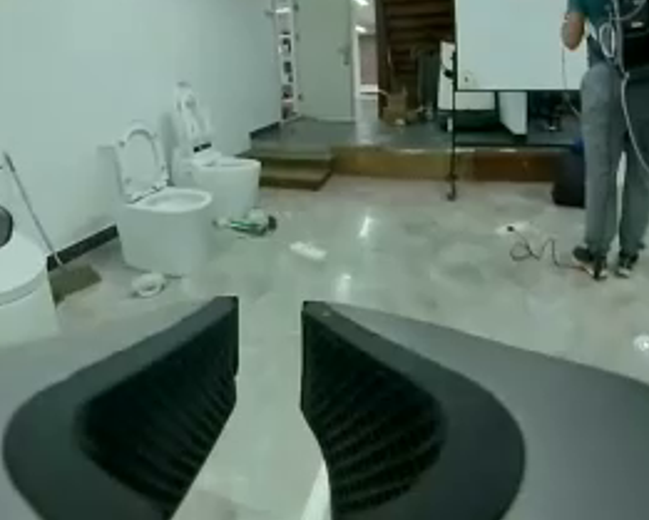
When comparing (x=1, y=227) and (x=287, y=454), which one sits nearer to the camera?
(x=1, y=227)

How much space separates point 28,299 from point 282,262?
129.8 centimetres

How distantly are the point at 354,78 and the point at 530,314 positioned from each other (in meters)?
4.22

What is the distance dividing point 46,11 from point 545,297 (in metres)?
2.89

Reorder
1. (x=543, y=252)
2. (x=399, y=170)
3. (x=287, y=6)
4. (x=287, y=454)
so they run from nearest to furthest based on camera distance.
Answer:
(x=287, y=454)
(x=543, y=252)
(x=399, y=170)
(x=287, y=6)

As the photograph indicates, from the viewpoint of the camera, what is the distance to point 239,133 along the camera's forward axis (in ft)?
11.99

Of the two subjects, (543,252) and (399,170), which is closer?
(543,252)

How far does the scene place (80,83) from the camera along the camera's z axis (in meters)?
1.74

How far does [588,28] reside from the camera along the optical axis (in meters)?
1.37

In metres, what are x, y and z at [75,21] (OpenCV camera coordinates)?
(-1.437, -1.269, 1.546)

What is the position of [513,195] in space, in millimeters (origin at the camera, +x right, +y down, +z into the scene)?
(1492, -428, 2857)

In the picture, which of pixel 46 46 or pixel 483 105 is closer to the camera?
pixel 46 46

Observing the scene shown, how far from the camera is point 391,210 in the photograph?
272.5 cm

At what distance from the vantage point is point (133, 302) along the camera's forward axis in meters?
1.71

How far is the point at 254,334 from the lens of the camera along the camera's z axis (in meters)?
1.57

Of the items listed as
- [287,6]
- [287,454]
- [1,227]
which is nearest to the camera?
[1,227]

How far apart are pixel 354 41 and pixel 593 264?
14.206ft

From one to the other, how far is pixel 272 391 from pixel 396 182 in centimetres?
238.6

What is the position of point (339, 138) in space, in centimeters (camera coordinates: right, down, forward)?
(17.8, -126.4, 384.7)

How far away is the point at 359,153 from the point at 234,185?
4.724 ft

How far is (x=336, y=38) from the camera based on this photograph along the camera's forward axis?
14.834 feet

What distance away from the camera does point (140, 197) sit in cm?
184.1

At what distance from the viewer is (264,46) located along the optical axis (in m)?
3.81
